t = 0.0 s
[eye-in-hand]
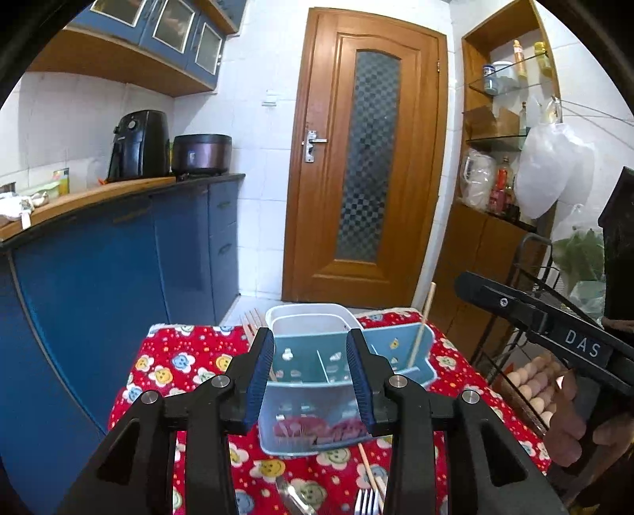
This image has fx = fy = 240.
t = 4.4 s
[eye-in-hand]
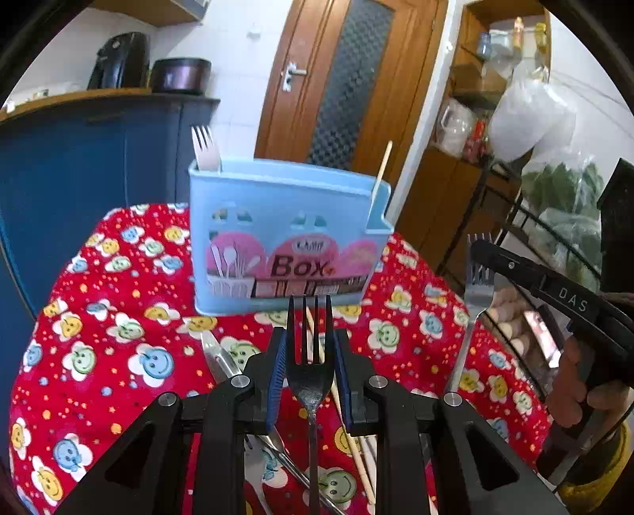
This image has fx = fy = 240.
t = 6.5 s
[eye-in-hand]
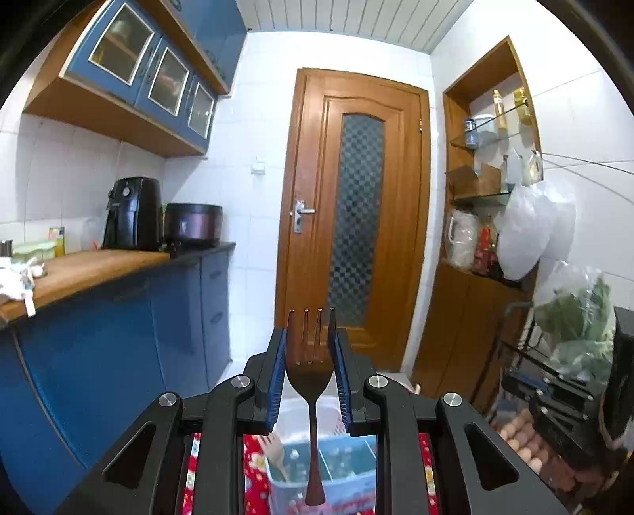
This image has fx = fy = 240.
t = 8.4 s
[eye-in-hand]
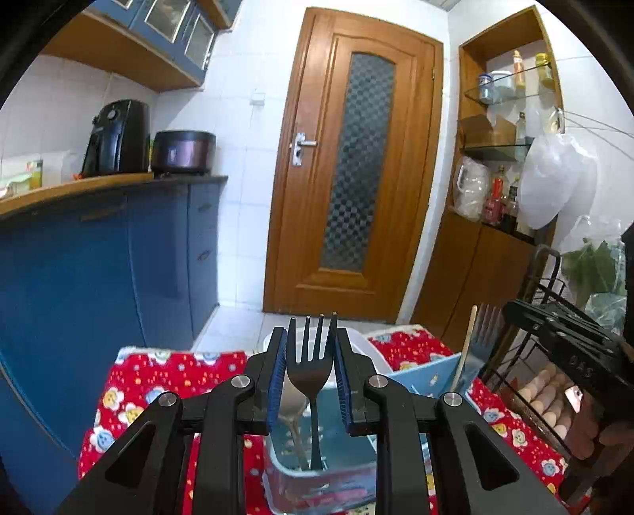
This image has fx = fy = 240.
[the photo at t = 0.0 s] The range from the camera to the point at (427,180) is 124.0 centimeters.
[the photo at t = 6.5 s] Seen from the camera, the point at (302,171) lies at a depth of 128.7 centimeters.
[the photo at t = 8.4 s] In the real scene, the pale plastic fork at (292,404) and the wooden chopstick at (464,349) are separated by 16.6 centimeters, point to point.
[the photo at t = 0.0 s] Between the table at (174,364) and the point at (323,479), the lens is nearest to the point at (323,479).
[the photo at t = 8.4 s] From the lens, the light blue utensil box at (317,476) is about 9.1 centimeters away.
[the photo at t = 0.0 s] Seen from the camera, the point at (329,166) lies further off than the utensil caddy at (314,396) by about 106.1 centimeters.
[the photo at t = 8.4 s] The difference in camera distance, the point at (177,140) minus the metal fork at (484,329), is 64.6 centimeters.
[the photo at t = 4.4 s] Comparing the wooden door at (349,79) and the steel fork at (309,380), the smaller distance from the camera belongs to the steel fork.
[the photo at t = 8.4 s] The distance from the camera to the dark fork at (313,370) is 11.0 centimeters.
